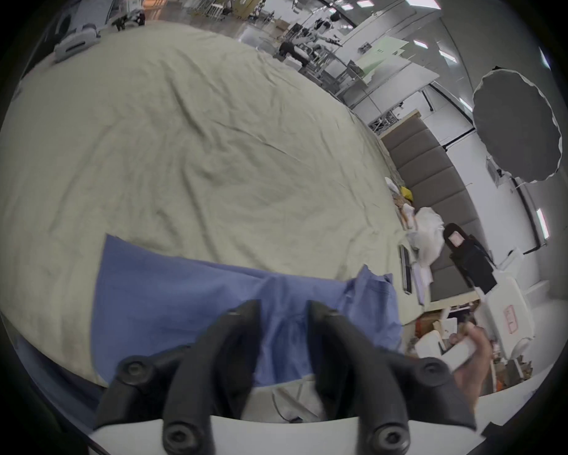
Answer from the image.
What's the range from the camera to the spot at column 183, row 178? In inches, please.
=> about 7.3 inches
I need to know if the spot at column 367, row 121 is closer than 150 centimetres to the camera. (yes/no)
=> no
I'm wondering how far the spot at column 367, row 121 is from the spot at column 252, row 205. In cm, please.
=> about 302.6 centimetres
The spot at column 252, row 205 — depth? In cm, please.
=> about 23.2 centimetres
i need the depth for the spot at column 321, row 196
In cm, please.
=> about 33.3 centimetres
